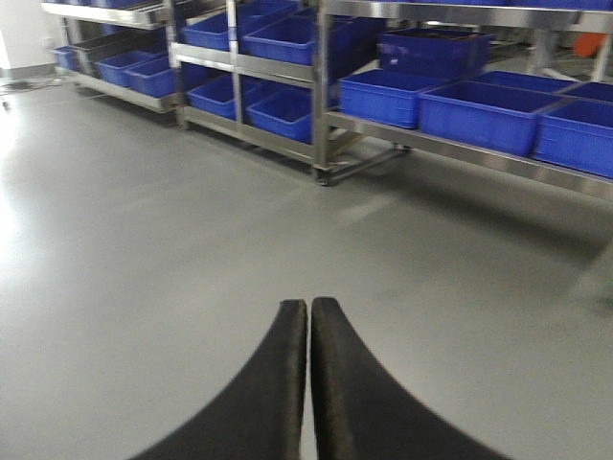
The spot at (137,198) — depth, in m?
About 2.329 metres.

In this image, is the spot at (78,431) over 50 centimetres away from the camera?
yes

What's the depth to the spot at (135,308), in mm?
It's 1576 millimetres away.

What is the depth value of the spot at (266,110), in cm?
Looks like 283.2 centimetres.

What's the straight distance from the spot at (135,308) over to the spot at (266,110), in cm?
About 159.5 centimetres apart.

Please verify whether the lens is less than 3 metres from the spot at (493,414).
yes

